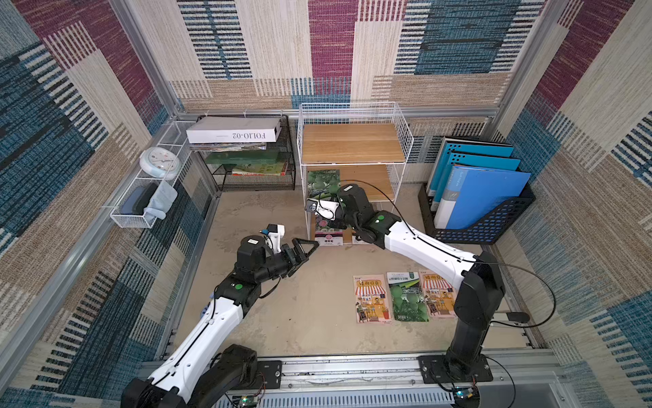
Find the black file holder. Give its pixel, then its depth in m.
(484, 231), 0.958 m
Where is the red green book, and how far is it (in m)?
(261, 169), 1.023 m
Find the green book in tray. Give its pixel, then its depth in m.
(244, 157), 0.971 m
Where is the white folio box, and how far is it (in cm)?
(269, 128), 80.3 cm
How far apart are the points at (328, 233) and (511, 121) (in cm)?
79.0
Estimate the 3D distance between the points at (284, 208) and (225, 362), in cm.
66.6
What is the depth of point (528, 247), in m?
0.87
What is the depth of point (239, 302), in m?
0.54
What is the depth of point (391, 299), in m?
0.89
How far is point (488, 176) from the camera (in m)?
0.85
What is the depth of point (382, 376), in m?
0.75
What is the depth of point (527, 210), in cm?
86.3
